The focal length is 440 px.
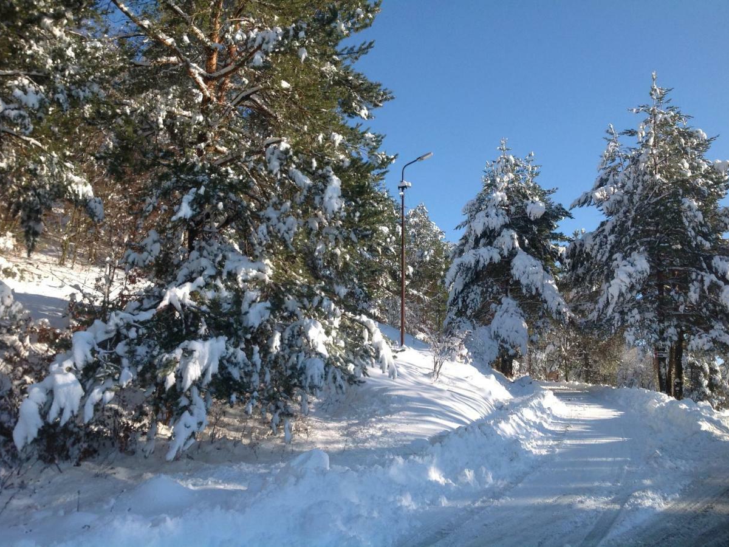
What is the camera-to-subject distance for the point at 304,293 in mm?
7175

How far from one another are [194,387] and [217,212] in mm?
3278

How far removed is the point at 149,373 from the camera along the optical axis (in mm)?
6001

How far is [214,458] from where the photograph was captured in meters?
6.99

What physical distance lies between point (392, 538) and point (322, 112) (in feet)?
24.8

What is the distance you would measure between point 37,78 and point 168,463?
19.7 feet

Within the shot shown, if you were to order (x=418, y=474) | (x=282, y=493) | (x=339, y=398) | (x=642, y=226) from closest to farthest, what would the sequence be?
(x=282, y=493), (x=418, y=474), (x=339, y=398), (x=642, y=226)

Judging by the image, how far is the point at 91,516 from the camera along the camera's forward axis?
436 centimetres

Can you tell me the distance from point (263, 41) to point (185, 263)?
412 cm

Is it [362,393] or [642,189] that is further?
[642,189]

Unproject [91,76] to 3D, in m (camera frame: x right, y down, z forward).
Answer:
(-4.24, -3.05, 6.90)

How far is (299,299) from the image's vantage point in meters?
7.19

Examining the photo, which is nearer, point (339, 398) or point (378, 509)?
point (378, 509)

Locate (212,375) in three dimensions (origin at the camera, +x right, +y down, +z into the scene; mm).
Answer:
(-2119, 1431, 6201)

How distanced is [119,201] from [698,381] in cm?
2735

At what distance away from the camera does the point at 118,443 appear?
6755mm

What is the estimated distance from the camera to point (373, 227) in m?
9.21

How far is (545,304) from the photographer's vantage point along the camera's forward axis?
20741 millimetres

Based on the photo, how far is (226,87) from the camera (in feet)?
30.6

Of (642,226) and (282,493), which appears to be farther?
(642,226)

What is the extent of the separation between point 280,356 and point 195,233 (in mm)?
2976

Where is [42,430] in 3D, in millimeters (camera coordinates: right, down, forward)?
(-4425, 2156, 6090)

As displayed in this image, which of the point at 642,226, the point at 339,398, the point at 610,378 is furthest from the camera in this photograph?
the point at 610,378
